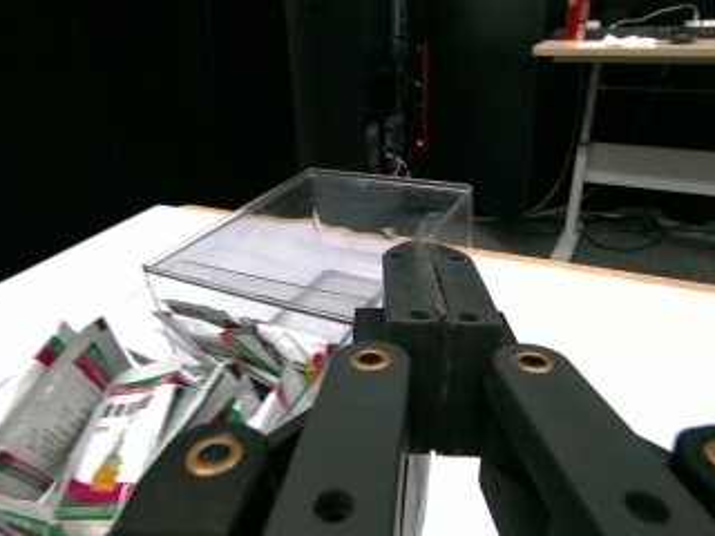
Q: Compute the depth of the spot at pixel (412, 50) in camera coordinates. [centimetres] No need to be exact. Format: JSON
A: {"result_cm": 196}
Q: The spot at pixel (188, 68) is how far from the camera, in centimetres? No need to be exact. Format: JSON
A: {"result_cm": 143}
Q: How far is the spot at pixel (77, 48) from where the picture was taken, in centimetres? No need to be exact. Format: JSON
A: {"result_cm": 138}
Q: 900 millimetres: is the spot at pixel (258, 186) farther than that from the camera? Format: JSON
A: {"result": true}
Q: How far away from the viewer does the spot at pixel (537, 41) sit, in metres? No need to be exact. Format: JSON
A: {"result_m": 1.42}
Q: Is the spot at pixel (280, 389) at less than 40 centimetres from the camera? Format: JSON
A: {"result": true}
